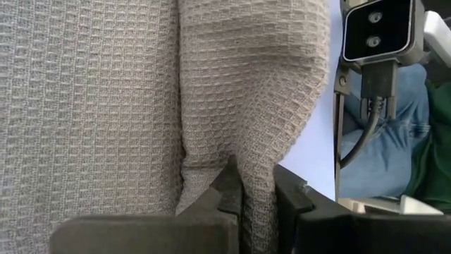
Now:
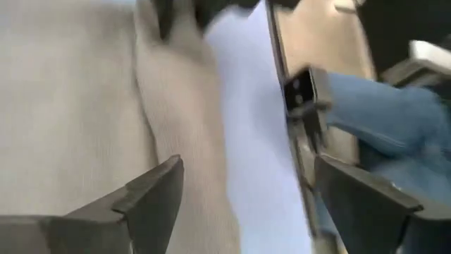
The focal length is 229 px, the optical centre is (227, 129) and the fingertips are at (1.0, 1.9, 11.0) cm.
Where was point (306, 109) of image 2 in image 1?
[377, 58]
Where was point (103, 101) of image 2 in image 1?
out of view
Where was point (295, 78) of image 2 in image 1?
[376, 9]
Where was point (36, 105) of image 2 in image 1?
out of view
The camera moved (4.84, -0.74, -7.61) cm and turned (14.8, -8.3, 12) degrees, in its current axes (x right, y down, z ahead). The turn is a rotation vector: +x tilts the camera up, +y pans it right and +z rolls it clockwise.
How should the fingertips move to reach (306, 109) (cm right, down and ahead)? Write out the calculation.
Match in image 1: (377, 58)
Lens distortion: small
With the camera's turn undone = (377, 58) rotated by (-14.8, 8.3, -12) degrees = (404, 81)
Parallax in x = 404 - 306 = 98 px
Pixels from centre = 404 - 227 = 177 px
Depth = (focal length * move right - pixels from centre * move ahead) / parallax = (229 * 4.84 - 177 * (-7.61)) / 98 = (1108.36 - (-1346.97)) / 98 = 2455.33 / 98 = 25.1 cm
Right of the camera = (x - centre x) * depth / focal length = (306 - 227) * 25.1 / 229 = 8.7 cm
Down from the camera = (y - centre y) * depth / focal length = (109 - 129) * 25.1 / 229 = -2.2 cm
From the fingertips = (right, down, depth) - fingertips = (8.7, -2.2, 25.1) - (1.0, 1.9, 11.0) = (7.7, -4.1, 14.1) cm
If I closed now, would that point be between the fingertips? no
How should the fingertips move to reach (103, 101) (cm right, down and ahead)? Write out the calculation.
Match in image 1: out of view, so can't triangulate
Depth ≈ 18.8 cm
Right of the camera = (x - centre x) * depth / focal length = (103 - 227) * 18.8 / 229 = -10.2 cm
Down from the camera = (y - centre y) * depth / focal length = (101 - 129) * 18.8 / 229 = -2.3 cm
From the fingertips = (right, down, depth) - fingertips = (-10.2, -2.3, 18.8) - (1.0, 1.9, 11.0) = (-11.2, -4.2, 7.8) cm
If I closed now, would that point be between the fingertips? no
